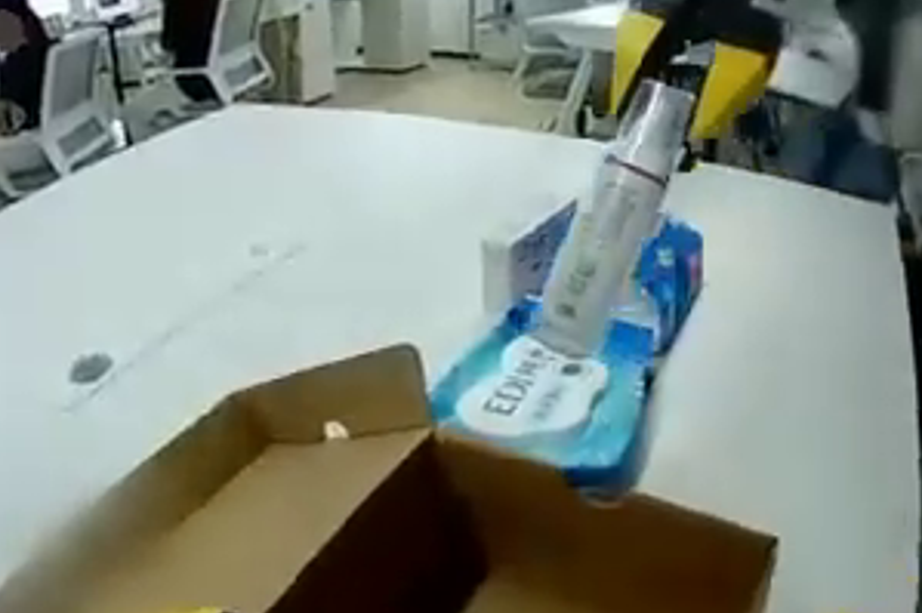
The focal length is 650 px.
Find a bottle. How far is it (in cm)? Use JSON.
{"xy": [612, 229], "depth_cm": 25.5}
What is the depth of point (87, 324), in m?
0.504
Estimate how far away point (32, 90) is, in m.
1.883
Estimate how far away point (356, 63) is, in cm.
444.2
